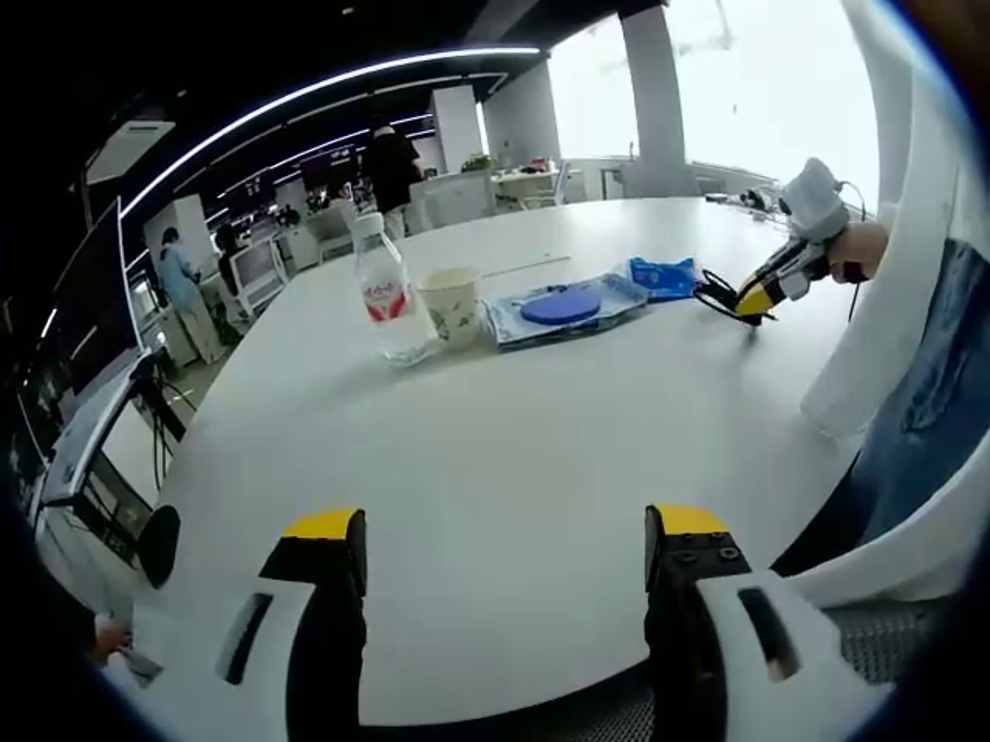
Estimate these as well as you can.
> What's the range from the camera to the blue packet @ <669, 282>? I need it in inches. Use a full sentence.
The range from the camera to the blue packet @ <669, 282> is 17.3 in.
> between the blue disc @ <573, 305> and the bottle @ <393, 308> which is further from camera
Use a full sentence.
For the blue disc @ <573, 305> versus the bottle @ <393, 308>, the deeper object is the blue disc.
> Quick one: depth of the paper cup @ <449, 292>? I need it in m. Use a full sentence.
The estimated depth of the paper cup @ <449, 292> from the camera is 0.338 m.
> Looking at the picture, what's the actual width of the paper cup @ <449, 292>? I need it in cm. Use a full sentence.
Side to side, the width of the paper cup @ <449, 292> is about 5.6 cm.
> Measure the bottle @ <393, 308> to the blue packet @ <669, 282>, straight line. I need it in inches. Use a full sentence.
Measured point to point, the bottle @ <393, 308> and the blue packet @ <669, 282> are 15.4 in apart.
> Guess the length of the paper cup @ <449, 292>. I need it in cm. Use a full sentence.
The overall length of the paper cup @ <449, 292> works out to 9.6 cm.
